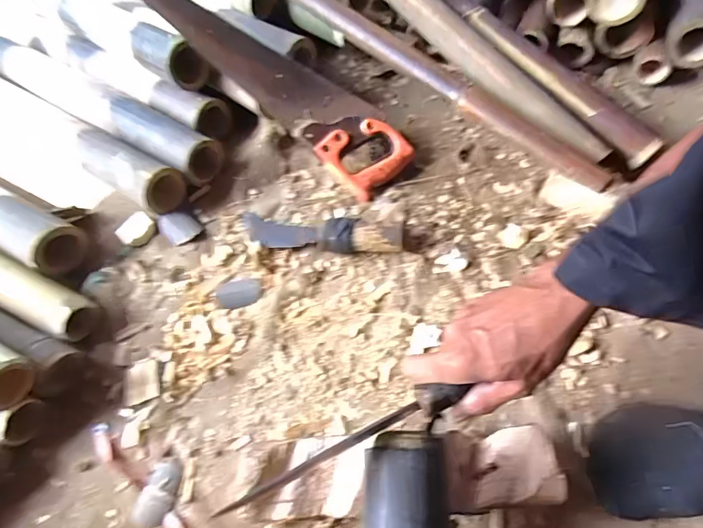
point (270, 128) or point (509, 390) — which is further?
point (270, 128)

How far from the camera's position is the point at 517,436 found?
45.2 centimetres

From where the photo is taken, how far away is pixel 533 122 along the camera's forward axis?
0.62 m

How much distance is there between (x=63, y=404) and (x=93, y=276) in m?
0.17

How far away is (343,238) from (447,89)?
0.863 feet

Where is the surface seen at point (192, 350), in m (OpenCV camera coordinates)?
(-0.195, 0.106, 0.555)

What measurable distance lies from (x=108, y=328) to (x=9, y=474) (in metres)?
0.18

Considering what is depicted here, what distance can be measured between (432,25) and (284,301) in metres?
0.48

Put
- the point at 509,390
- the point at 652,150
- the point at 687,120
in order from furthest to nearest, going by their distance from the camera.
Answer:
the point at 687,120 → the point at 652,150 → the point at 509,390

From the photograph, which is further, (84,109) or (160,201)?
(84,109)

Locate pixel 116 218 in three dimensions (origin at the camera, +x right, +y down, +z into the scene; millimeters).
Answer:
(-359, -69, 693)

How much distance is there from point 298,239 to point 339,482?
31.2 centimetres

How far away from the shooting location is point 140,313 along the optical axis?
595mm

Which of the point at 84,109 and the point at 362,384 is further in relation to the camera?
the point at 84,109

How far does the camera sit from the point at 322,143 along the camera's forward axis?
65.1 centimetres

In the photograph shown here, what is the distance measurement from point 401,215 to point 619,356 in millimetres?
314

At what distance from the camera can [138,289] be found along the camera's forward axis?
0.61m

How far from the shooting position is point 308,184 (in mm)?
697

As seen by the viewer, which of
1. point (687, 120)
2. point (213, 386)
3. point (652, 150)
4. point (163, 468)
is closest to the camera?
point (163, 468)

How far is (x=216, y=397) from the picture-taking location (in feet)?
1.74

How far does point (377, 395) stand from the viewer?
0.52 meters

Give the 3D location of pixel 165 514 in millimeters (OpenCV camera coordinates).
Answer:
(-190, 256, 463)

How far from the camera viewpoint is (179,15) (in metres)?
0.66
